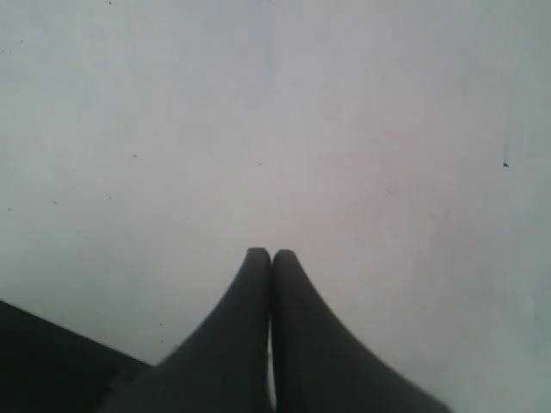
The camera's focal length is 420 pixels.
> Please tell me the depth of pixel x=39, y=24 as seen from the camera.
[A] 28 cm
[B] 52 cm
A
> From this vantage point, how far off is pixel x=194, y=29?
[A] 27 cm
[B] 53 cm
A
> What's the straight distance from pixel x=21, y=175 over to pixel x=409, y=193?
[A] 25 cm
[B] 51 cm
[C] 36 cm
A
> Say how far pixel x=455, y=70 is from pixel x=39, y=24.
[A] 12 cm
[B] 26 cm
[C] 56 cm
B
